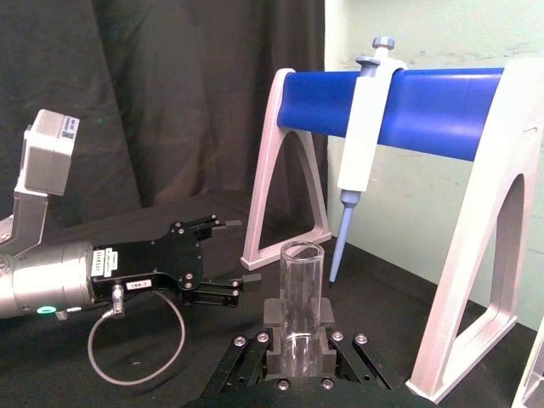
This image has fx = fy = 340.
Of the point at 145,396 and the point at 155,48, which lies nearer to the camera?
the point at 145,396
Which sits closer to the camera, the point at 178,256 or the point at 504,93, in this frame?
the point at 504,93
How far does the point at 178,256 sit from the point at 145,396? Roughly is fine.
13cm
